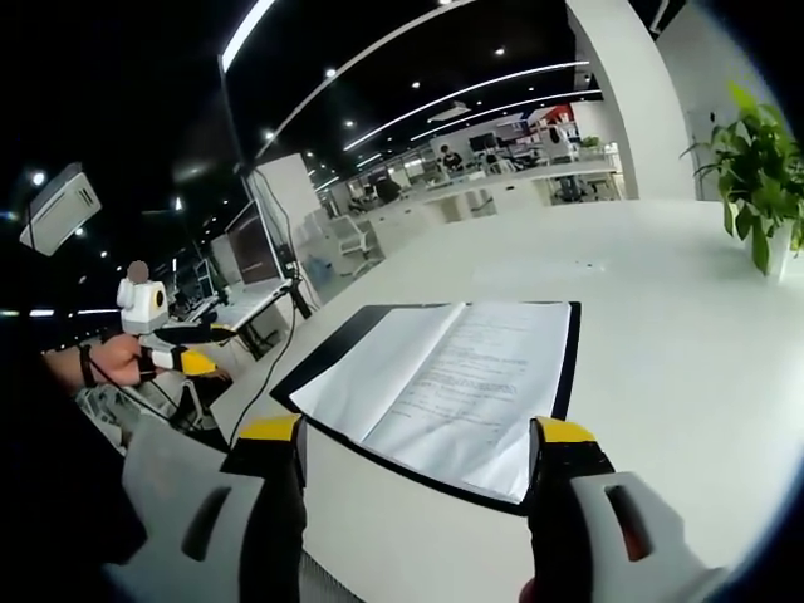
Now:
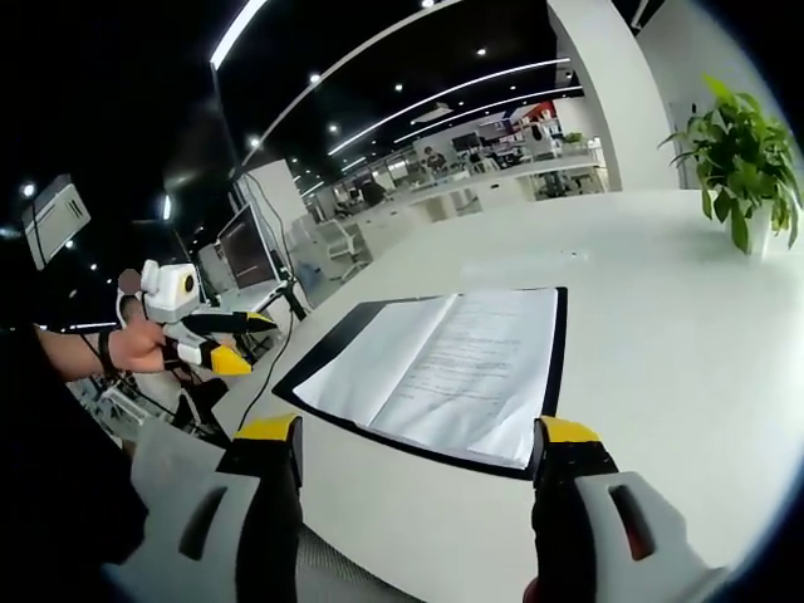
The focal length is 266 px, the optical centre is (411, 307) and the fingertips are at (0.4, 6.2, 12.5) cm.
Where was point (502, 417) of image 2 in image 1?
[501, 447]
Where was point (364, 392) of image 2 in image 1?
[362, 404]
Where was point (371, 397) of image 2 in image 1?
[368, 410]
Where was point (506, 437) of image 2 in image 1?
[504, 470]
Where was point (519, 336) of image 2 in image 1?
[527, 355]
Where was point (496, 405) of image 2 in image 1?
[497, 432]
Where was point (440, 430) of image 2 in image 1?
[435, 455]
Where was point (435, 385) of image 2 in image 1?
[434, 404]
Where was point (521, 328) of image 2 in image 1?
[530, 346]
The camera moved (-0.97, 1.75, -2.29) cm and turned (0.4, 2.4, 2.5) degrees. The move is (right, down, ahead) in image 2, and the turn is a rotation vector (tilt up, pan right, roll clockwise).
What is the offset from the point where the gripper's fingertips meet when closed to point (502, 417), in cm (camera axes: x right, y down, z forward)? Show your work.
Same point in image 1: (501, 447)
Lens distortion: too large to triangulate
Depth by eye ≈ 23.0 cm
Right of the camera ≈ 8.7 cm
Down from the camera ≈ 10.6 cm
Offset = (right, down, depth) - fingertips = (8.7, 10.6, 23.0) - (0.4, 6.2, 12.5) = (8.3, 4.4, 10.5) cm
Is that point where the fingertips would close? no
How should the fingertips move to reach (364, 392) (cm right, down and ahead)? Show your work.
Same point in image 1: (362, 404)
Lens distortion: too large to triangulate
Depth by eye ≈ 35.3 cm
Right of the camera ≈ -6.5 cm
Down from the camera ≈ 11.9 cm
Offset = (right, down, depth) - fingertips = (-6.5, 11.9, 35.3) - (0.4, 6.2, 12.5) = (-6.9, 5.7, 22.8) cm
Is that point where the fingertips would close? no
